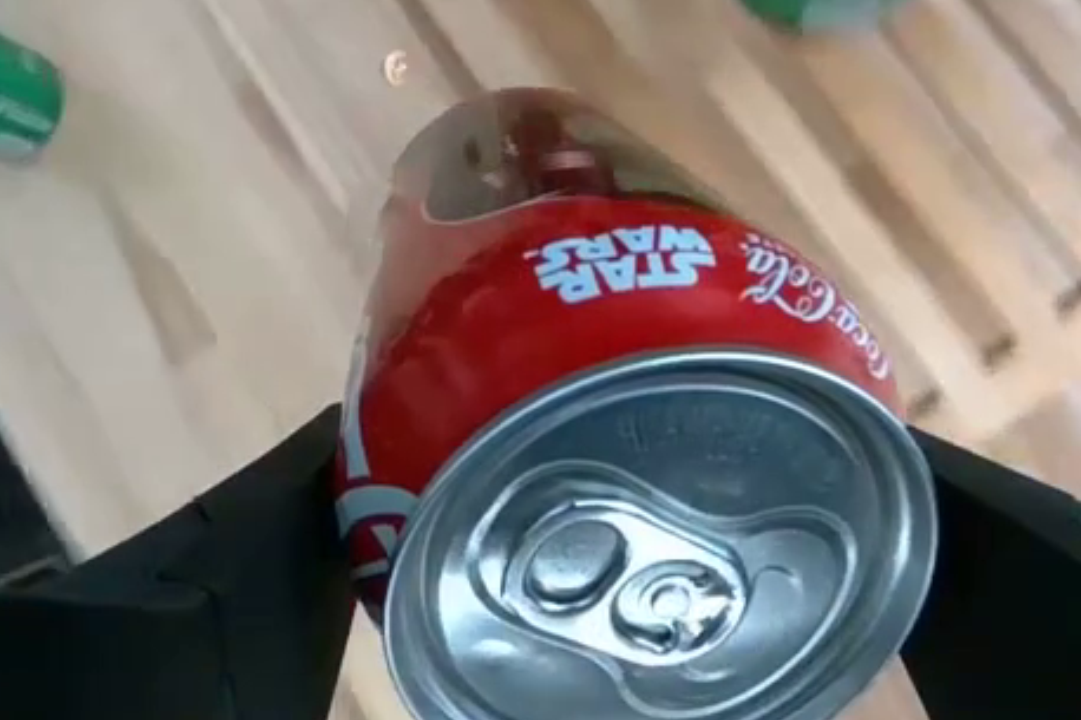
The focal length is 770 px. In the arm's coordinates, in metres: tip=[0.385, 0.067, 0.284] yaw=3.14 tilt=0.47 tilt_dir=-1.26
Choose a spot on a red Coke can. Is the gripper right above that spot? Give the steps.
Red Coke can: at (640, 504)
Going straight down, the gripper lands at: (626, 434)
Error right in the picture ≈ 0.003 m
Error up in the picture ≈ -0.004 m
Picture right, in the arm's axes = (cos(yaw), sin(yaw)) = (cos(3.14), sin(3.14)) = (-1.000, 0.002)
Picture up, in the arm's axes = (-sin(yaw), cos(yaw)) = (-0.002, -1.000)
Move = error right · picture right + error up · picture up = 0.003 · (-1.000, 0.002) + (-0.004) · (-0.002, -1.000) = (-0.003, 0.004) m
Goal = tip + move = (0.385, 0.067) + (-0.003, 0.004) = (0.382, 0.071) m
Distance to move = √((-0.003)² + 0.004²) = 0.005 m
Lined up (within 0.02 m)? 0.005 < 0.02, so yes
